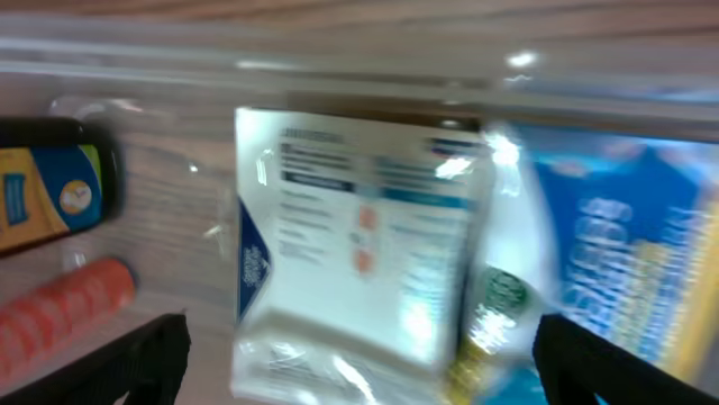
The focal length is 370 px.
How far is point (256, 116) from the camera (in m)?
0.117
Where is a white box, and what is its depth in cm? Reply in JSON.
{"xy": [360, 248], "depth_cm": 12.1}
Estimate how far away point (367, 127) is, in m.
0.112
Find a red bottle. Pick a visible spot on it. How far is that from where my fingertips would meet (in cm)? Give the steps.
Where the fingertips would meet: pixel (355, 335), depth ≈ 9.5 cm
Red bottle: pixel (67, 309), depth ≈ 15.6 cm
Ahead = object depth - fingertip depth = 15.6 - 9.5 = 6.1 cm
Right of the fingertips ≈ -12.4 cm
Down from the fingertips ≈ 1.2 cm
Straight-line distance = sqrt(ahead^2 + right^2 + down^2) = sqrt(6.1^2 + (-12.4)^2 + 1.2^2) = 13.9 cm
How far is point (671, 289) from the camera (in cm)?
11.4
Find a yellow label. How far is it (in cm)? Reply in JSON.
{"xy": [41, 191], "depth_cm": 14.8}
